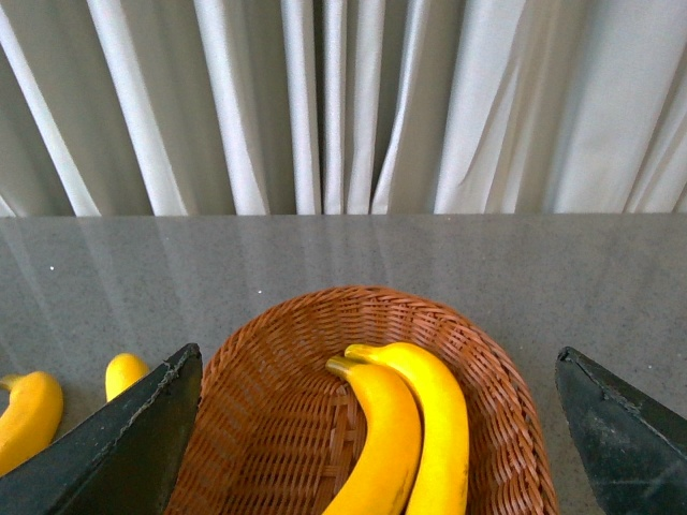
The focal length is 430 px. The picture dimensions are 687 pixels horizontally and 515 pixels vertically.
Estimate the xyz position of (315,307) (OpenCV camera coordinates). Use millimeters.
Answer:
(-25, 40, 374)

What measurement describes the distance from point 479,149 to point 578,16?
0.610 ft

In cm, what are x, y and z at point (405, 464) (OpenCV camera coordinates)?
(3.7, 12.1, 25.4)

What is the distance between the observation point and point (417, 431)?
0.273 metres

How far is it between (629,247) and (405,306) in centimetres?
33.1

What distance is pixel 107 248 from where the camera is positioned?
0.579m

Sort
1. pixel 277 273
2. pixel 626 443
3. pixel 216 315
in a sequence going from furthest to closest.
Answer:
pixel 277 273 > pixel 216 315 > pixel 626 443

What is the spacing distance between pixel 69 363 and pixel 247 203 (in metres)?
0.320

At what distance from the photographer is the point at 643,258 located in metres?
0.492

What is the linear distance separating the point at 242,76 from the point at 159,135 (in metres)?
0.143

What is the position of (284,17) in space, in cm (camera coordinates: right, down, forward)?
(-7.0, -29.2, 50.6)

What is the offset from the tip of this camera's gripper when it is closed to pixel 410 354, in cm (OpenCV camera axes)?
(4.4, 4.9, 23.1)

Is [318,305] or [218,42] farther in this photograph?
[218,42]

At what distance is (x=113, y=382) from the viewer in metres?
0.310

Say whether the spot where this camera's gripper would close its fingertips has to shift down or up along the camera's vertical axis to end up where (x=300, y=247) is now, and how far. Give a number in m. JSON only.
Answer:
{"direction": "up", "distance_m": 0.042}

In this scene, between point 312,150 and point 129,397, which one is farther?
point 312,150

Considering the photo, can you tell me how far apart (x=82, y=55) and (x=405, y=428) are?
0.654m

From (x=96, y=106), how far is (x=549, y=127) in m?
0.660

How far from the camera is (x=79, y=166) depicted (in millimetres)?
624

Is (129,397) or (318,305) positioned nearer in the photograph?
(129,397)

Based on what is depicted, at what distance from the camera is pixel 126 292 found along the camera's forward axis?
49.4 cm

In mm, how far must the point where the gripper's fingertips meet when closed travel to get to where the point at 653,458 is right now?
54

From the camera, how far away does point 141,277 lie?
517mm

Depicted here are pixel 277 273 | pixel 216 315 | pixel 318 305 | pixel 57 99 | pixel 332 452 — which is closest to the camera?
pixel 332 452

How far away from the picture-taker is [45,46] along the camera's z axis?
1.815ft

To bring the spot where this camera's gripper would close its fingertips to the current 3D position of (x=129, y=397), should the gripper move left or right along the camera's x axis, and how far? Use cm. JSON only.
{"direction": "left", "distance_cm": 4.7}

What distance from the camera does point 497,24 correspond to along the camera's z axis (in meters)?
0.488
